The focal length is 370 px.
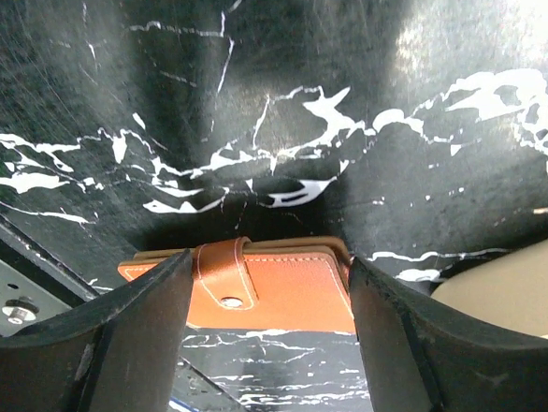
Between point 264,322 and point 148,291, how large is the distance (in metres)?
0.093

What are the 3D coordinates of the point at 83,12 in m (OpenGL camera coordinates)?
(-0.051, 0.052, -0.098)

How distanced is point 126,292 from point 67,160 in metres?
0.070

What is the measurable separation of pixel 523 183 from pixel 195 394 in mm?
385

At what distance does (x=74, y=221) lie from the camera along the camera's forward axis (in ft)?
0.551

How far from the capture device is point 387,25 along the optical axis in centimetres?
9.7

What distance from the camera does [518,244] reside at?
167 millimetres

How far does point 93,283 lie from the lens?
21.2 centimetres

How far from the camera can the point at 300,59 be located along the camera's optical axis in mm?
105

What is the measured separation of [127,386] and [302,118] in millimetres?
90

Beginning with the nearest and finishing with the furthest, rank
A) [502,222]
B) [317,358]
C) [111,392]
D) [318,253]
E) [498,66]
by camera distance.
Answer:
1. [111,392]
2. [498,66]
3. [318,253]
4. [502,222]
5. [317,358]

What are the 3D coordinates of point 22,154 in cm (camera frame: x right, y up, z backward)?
(-9.5, 2.0, -13.8)

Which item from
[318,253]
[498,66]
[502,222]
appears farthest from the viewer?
[502,222]

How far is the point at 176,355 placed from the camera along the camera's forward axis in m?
0.125

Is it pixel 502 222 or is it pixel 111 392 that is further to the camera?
pixel 502 222

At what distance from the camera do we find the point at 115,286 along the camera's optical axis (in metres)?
0.213

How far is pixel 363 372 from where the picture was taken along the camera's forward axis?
0.310 metres

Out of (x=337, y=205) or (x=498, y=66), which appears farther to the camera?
(x=337, y=205)

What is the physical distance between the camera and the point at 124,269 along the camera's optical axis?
0.171 m

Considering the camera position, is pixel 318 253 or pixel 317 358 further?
pixel 317 358

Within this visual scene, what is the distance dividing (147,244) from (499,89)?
157mm

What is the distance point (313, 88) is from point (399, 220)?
0.245ft

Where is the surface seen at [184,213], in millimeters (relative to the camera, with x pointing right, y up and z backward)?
(-39, -3, -160)
